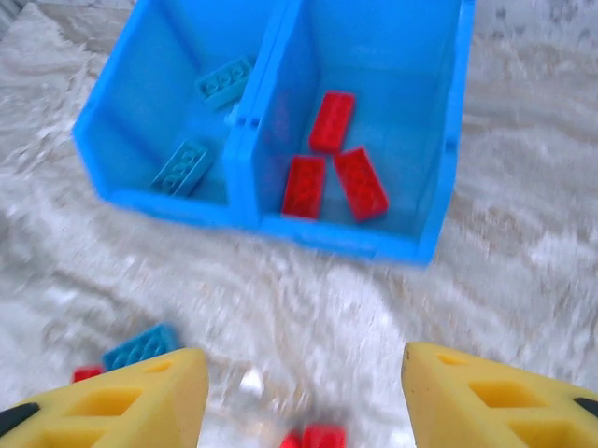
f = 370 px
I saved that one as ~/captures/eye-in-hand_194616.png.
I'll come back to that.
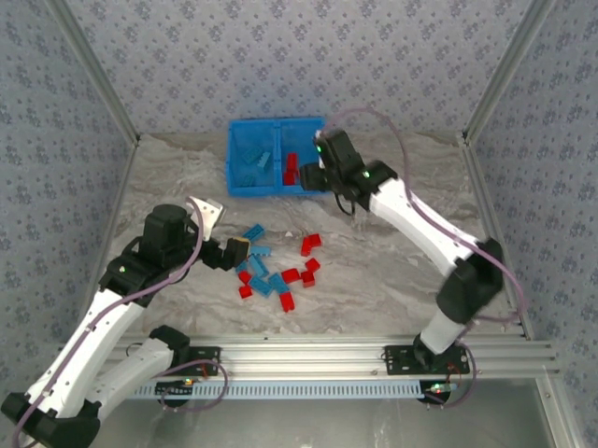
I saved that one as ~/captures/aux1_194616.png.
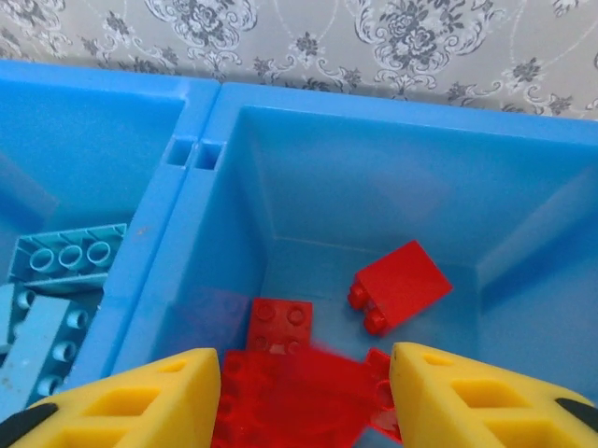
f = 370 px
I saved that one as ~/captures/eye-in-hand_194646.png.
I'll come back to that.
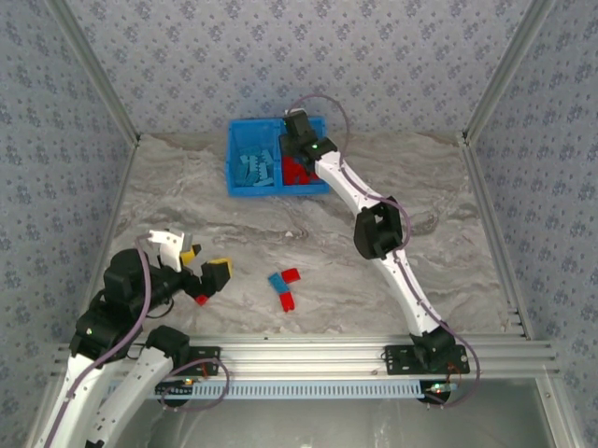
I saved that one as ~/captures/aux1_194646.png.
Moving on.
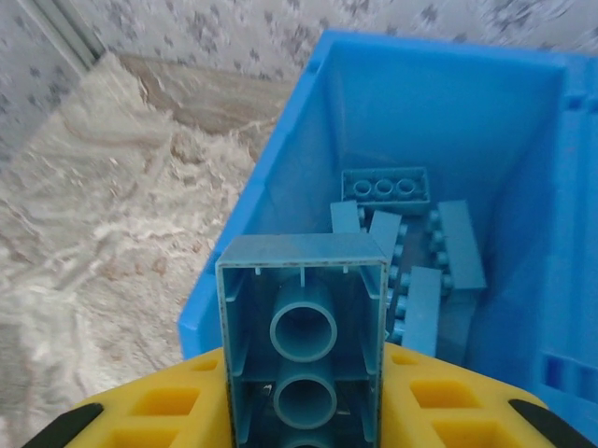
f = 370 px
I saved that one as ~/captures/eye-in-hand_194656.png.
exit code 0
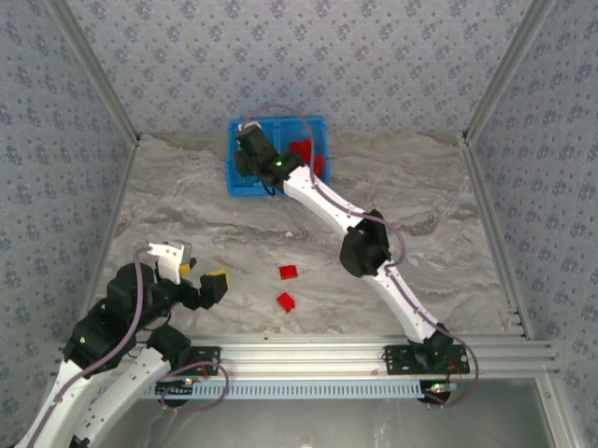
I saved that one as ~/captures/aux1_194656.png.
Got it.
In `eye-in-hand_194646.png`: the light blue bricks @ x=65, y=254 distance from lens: 8.2 in.
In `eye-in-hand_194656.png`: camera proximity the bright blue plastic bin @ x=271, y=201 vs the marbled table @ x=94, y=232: The bright blue plastic bin.
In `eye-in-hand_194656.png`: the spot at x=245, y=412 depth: 3.1 in.
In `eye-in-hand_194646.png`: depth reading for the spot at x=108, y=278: 4.2 in.
